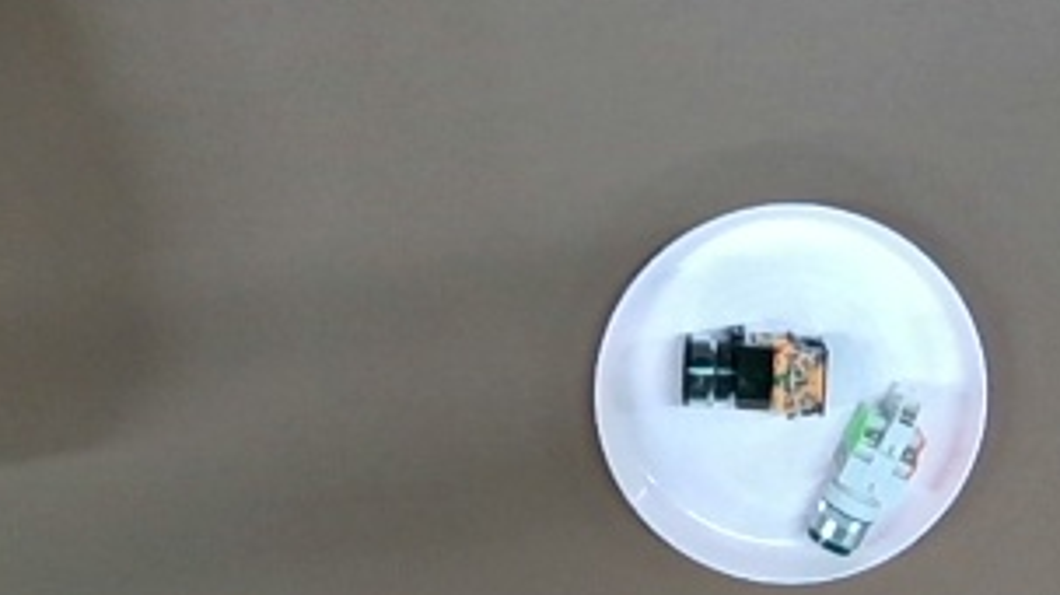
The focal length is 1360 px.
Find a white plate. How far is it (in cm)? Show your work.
Position in the image: (718, 481)
Endpoints: (596, 393), (984, 393)
Span in pixels = 984 − 596 = 388 px
True span ≈ 18.4 cm
Depth = focal length × true span ÷ span in pixels = 1360 × 18.4 ÷ 388 = 64.5 cm
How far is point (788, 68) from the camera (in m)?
0.628
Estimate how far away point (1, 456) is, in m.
0.674
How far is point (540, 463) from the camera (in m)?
0.666
